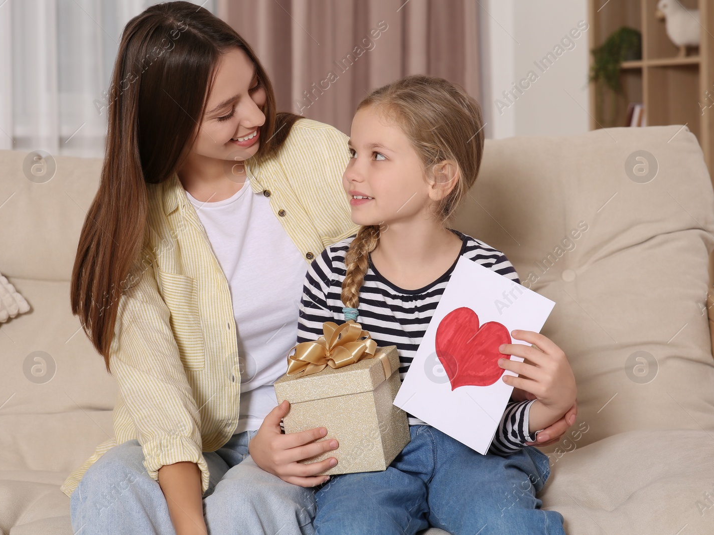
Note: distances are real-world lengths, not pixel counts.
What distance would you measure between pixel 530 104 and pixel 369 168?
2.32 metres

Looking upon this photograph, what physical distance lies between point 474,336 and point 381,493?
26 cm

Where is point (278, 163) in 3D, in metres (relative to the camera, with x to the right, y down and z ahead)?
(-0.15, -0.20, 1.26)

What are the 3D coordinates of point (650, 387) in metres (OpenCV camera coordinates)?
(0.55, 0.23, 1.26)

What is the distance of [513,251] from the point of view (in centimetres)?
141

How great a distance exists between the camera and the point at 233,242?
120cm

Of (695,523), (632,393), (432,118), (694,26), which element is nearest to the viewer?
(695,523)

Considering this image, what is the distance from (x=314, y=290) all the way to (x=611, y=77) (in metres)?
2.16

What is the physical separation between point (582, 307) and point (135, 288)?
859 millimetres

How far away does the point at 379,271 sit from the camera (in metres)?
1.13

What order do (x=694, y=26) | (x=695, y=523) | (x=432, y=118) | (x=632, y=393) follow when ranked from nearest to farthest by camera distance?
(x=695, y=523)
(x=432, y=118)
(x=632, y=393)
(x=694, y=26)

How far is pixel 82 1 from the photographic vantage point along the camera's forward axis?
2.57 metres

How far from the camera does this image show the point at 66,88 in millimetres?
2617

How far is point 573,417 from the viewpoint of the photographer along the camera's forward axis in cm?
99

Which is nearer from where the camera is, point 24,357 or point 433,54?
point 24,357

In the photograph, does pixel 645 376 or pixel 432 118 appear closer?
pixel 432 118

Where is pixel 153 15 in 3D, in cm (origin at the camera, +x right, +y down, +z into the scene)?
(-33, -41, 108)

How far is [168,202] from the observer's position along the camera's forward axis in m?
1.17

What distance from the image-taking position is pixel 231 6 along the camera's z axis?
267 centimetres

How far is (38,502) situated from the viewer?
1105 mm

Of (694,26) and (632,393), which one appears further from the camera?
(694,26)

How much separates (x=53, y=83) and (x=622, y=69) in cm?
232

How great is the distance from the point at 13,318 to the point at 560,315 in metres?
1.16
